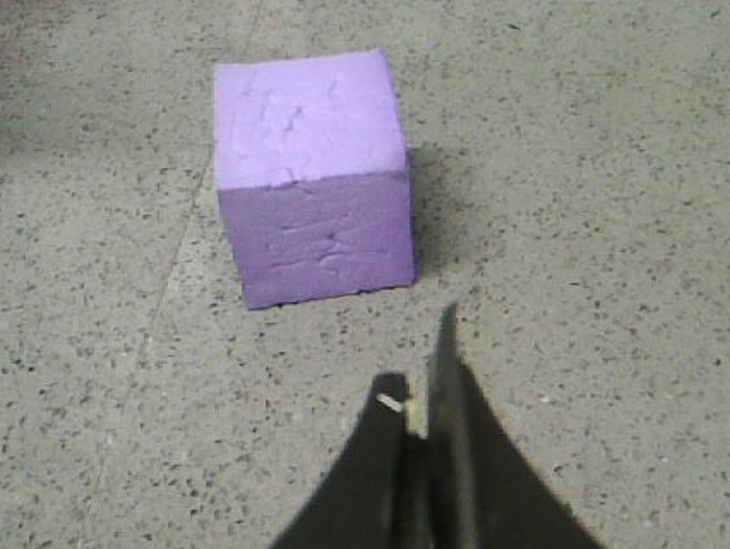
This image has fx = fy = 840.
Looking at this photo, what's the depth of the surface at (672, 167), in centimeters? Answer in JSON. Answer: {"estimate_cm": 32.4}
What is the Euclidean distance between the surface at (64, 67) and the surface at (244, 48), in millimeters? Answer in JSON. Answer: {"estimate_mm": 81}
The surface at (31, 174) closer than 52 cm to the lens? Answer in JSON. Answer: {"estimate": true}
